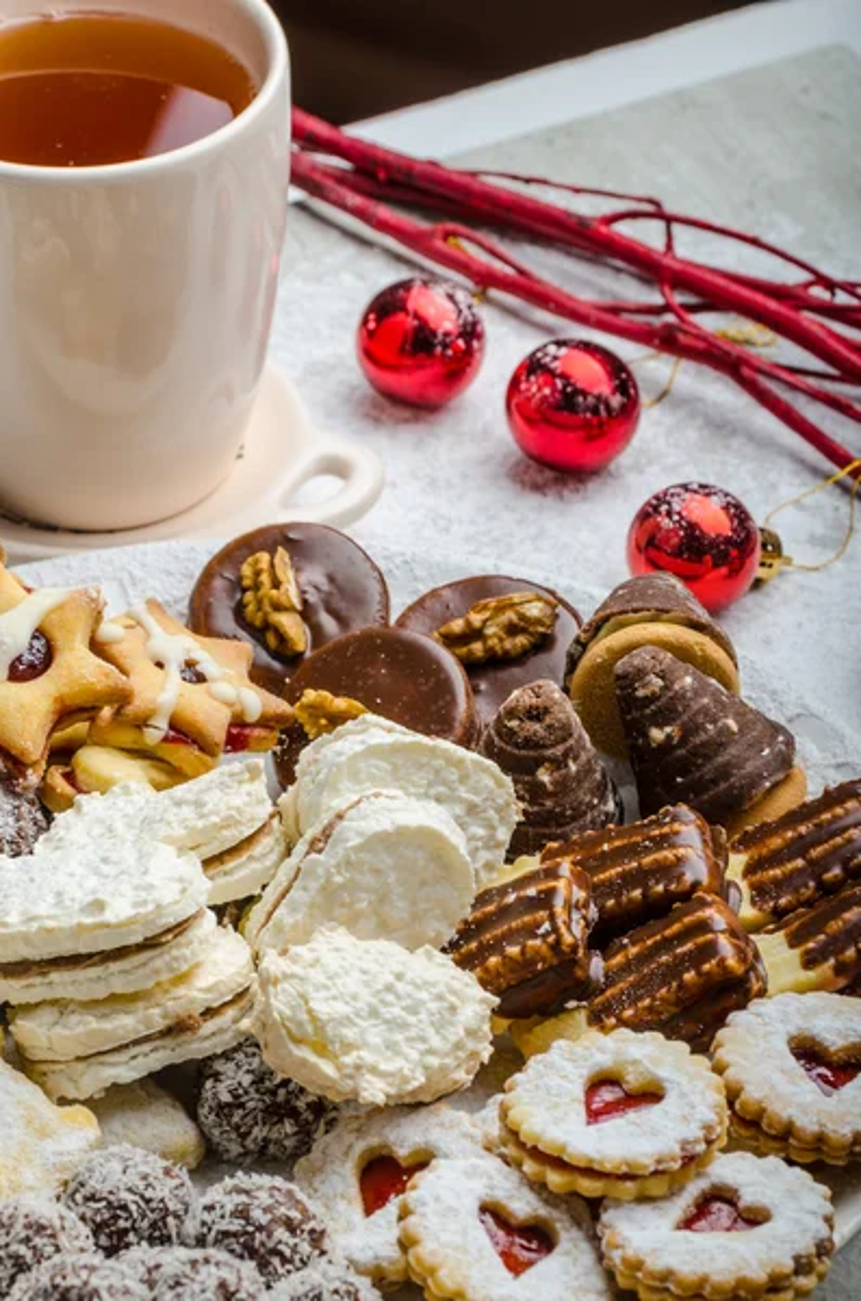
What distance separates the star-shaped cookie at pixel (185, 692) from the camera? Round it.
55 cm
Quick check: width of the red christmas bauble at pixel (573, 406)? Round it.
3 cm
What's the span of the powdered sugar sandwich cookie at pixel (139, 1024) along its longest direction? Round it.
4 cm
